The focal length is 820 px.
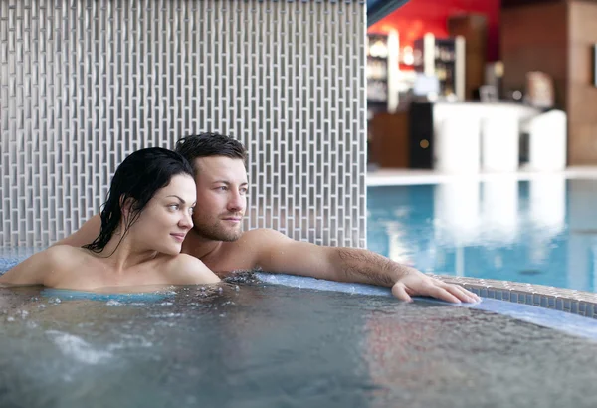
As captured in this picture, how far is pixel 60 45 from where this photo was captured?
3.93m

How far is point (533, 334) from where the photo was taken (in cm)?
203

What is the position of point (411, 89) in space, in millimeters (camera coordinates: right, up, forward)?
(2186, 2224, 15914)

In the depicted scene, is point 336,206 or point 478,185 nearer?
point 336,206

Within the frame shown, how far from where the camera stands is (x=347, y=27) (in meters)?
4.02

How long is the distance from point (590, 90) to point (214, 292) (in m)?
14.6

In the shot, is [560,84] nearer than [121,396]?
No

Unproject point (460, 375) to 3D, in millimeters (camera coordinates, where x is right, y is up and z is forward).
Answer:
(331, -351, 1684)

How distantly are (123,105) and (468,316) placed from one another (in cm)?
230

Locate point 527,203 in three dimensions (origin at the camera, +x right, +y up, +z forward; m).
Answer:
(2.27, 0.00, 8.14)

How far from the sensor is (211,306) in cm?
233

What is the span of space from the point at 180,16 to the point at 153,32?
0.15 meters

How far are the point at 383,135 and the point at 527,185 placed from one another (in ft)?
15.1

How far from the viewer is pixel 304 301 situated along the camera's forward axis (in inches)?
96.6

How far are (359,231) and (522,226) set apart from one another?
8.34 feet

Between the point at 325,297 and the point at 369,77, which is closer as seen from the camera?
the point at 325,297

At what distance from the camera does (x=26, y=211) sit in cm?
396

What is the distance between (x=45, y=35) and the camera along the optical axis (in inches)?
155

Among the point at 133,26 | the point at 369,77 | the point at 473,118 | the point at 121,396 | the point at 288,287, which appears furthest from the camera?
the point at 369,77

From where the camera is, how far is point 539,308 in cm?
237

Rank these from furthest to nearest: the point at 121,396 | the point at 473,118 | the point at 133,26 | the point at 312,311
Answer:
the point at 473,118
the point at 133,26
the point at 312,311
the point at 121,396

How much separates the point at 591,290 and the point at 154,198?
2.15 m

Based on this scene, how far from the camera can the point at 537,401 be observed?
153 cm
